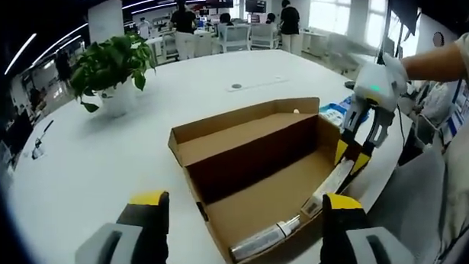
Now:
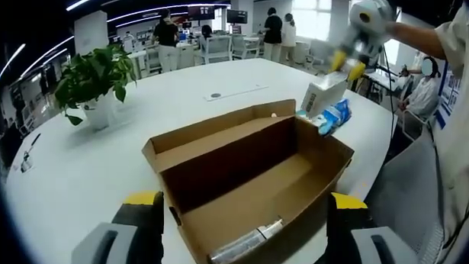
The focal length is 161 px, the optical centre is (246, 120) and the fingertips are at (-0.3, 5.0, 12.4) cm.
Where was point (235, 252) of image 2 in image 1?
[255, 246]
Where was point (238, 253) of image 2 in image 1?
[258, 246]
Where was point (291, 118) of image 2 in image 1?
[315, 116]
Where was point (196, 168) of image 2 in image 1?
[221, 162]
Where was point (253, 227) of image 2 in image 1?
[273, 221]
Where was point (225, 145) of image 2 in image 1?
[252, 140]
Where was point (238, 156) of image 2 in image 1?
[262, 152]
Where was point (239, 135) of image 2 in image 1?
[265, 131]
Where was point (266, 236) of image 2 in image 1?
[285, 231]
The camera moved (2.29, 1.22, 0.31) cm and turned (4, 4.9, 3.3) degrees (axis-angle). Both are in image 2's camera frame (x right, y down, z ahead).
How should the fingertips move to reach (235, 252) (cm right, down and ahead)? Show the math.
Match in image 1: (255, 246)
Lens distortion: too large to triangulate
Depth by eye ~ 15.6 cm
Right of the camera ~ -1.4 cm
Down from the camera ~ 17.1 cm
From the fingertips = (right, down, depth) - fingertips = (-1.4, 17.1, 15.6) - (-0.3, 5.0, 12.4) = (-1.1, 12.1, 3.2) cm
Would the fingertips close on that exact spot? no
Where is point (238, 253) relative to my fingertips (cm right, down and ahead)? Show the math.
Match in image 1: (258, 246)
Lens distortion: too large to triangulate
Depth by eye ~ 15.6 cm
Right of the camera ~ -1.0 cm
Down from the camera ~ 17.3 cm
From the fingertips = (right, down, depth) - fingertips = (-1.0, 17.3, 15.6) - (-0.3, 5.0, 12.4) = (-0.7, 12.3, 3.2) cm
Would the fingertips close on that exact spot? no
